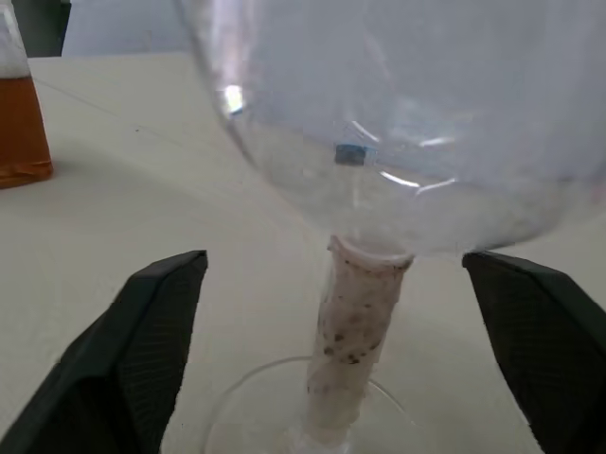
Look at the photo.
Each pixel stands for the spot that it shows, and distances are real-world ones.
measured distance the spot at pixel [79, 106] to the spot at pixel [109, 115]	41 mm
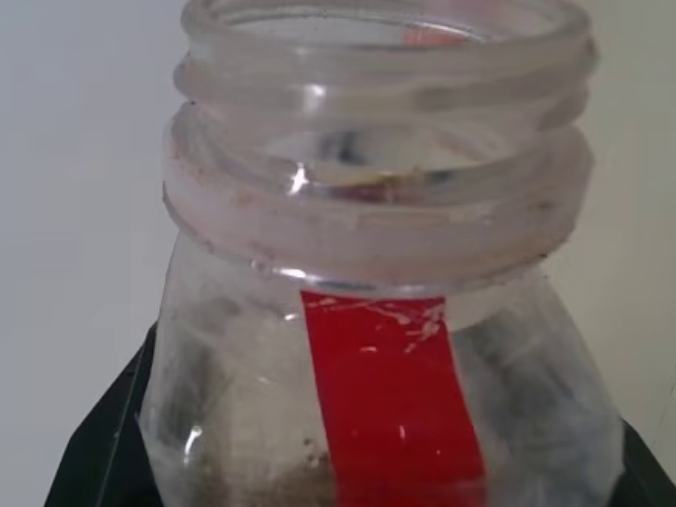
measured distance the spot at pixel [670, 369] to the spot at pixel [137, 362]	267 mm
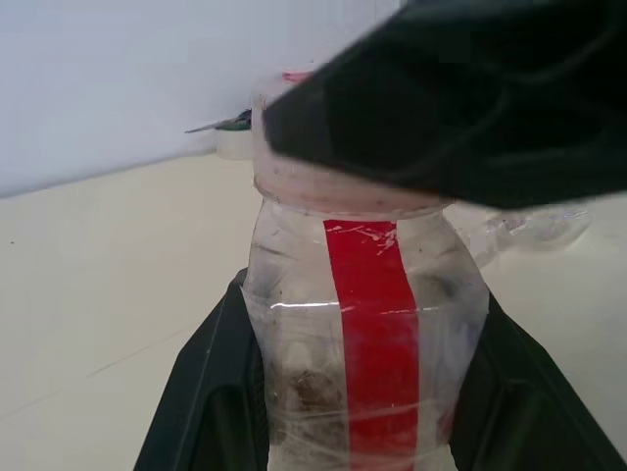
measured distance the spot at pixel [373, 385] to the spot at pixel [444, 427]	17 mm
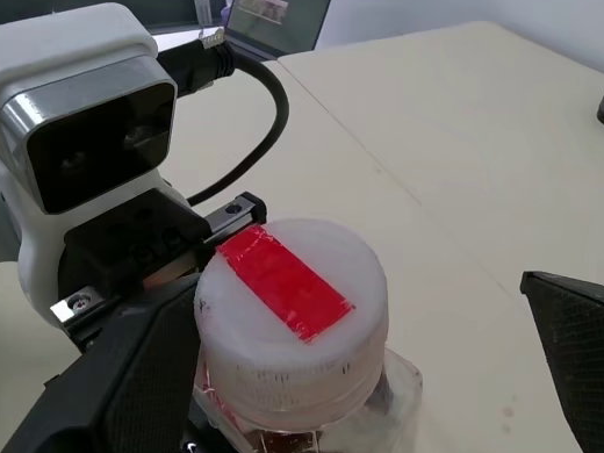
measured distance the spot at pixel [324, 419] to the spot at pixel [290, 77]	579 mm
